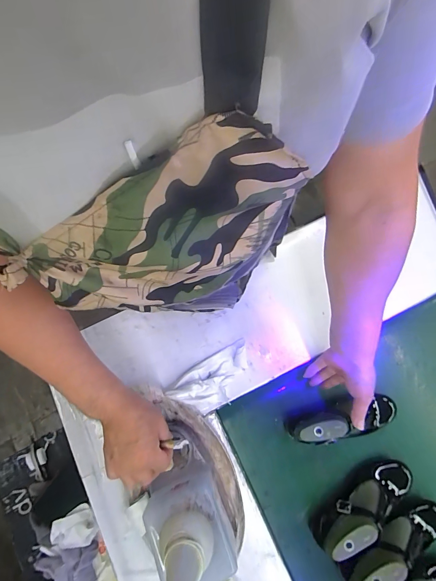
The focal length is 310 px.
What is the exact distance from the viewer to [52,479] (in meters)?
0.630

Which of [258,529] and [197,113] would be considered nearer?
[197,113]

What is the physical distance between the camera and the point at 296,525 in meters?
0.581

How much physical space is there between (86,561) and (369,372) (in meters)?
0.632

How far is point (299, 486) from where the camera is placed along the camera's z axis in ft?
2.004

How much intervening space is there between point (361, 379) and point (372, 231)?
0.246m

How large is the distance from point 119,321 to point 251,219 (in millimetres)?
411

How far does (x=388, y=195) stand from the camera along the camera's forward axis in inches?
11.92

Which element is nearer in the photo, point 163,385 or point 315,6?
point 315,6

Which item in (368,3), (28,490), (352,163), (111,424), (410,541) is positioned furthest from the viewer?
(28,490)

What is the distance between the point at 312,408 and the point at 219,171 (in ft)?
1.854

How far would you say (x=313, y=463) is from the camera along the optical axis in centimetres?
62.7

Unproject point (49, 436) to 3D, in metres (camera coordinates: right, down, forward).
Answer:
(-0.357, 0.309, 0.661)

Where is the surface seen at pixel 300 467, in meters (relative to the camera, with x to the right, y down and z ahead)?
(0.164, 0.355, 0.626)

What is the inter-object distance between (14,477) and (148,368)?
0.377m

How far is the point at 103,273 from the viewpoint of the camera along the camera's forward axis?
279 millimetres

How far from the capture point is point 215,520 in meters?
0.429

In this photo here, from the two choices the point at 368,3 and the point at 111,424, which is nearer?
the point at 368,3

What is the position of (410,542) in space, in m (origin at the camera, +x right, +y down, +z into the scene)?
(0.323, 0.421, 0.523)

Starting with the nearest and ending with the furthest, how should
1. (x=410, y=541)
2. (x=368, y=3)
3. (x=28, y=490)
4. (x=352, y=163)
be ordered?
(x=368, y=3) < (x=352, y=163) < (x=410, y=541) < (x=28, y=490)

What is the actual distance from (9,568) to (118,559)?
3.475 feet

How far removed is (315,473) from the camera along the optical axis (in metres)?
0.620

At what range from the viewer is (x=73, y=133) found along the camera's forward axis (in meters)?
0.159
